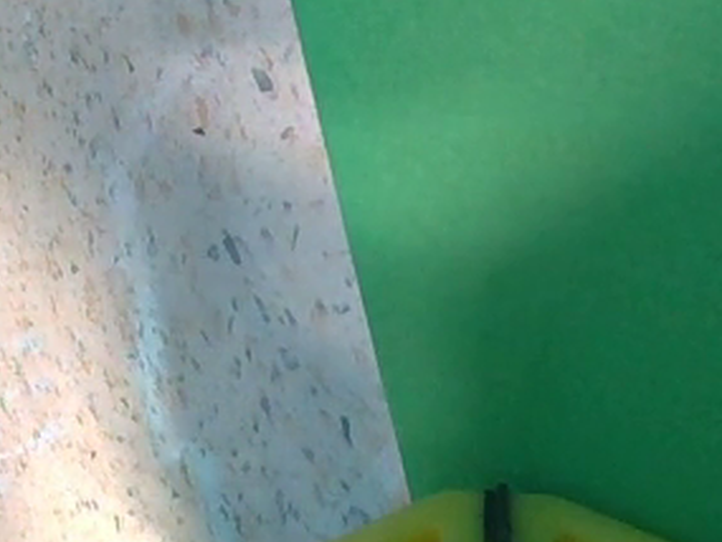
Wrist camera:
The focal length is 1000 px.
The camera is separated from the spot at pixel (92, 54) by 15.7 cm.
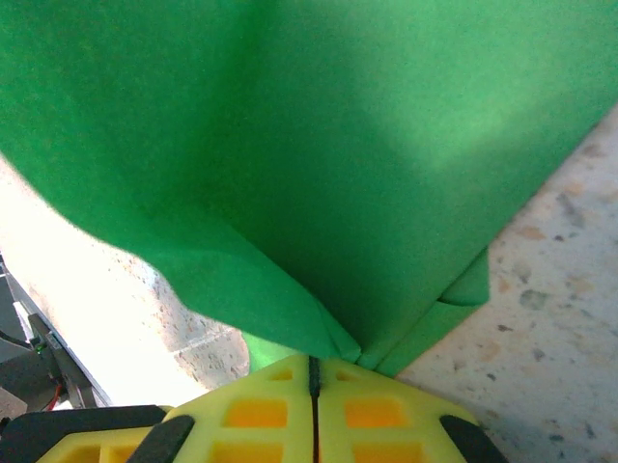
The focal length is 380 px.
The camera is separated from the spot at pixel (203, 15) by 6.2 cm.
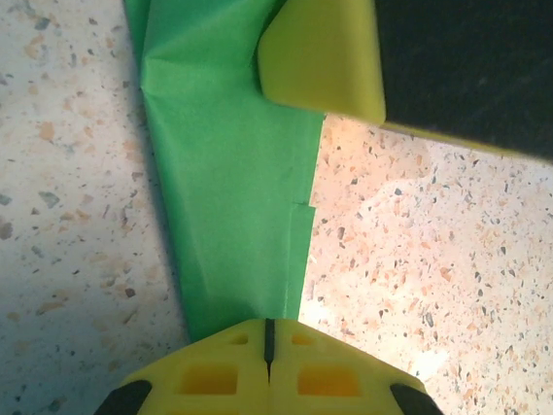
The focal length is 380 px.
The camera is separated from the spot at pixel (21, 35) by 7.3 cm.
